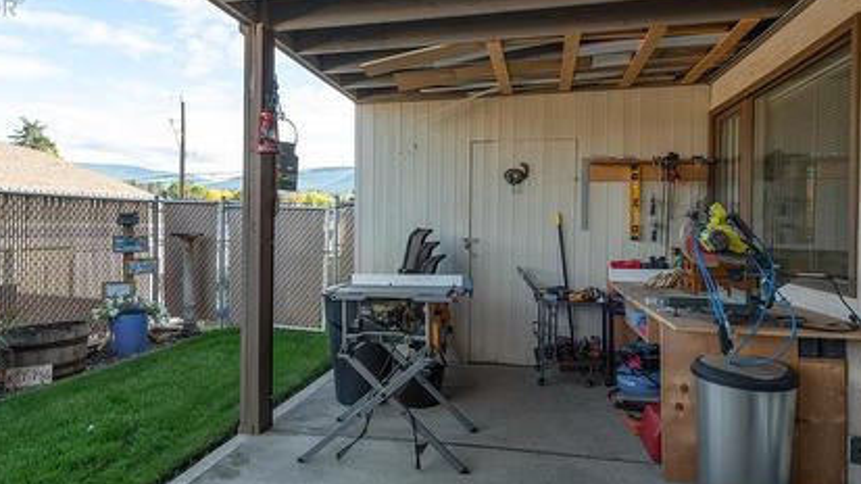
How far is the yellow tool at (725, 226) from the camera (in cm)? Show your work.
Opposite edges: (719, 202), (719, 253)
Actual span across the view ~ 25.3 cm
Span in the image = 253 - 202 = 51 px
Focal length ~ 530 px
Depth = focal length * actual span / span in the image = 530 * 25.3 / 51 = 262.9 cm
